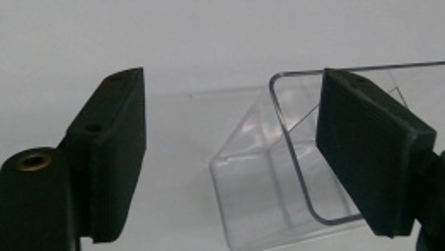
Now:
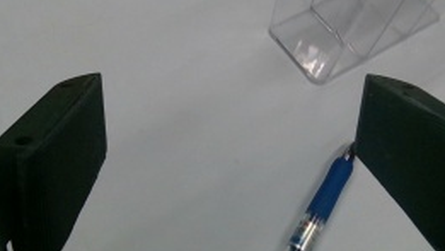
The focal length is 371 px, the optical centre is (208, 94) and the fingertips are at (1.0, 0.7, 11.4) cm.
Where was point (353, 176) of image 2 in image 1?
out of view
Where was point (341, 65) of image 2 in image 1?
[267, 237]
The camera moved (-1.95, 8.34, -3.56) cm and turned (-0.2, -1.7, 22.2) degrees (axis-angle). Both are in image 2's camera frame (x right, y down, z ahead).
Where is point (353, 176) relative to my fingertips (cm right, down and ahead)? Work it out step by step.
In image 1: out of view, so can't triangulate
Depth by eye ≈ 21.9 cm
Right of the camera = (x - centre x) × depth / focal length = (353 - 208) × 21.9 / 371 = 8.6 cm
Down from the camera = (y - centre y) × depth / focal length = (176 - 94) × 21.9 / 371 = 4.8 cm
From the fingertips = (right, down, depth) - fingertips = (8.6, 4.8, 21.9) - (1.0, 0.7, 11.4) = (7.6, 4.1, 10.5) cm
Between the fingers? no
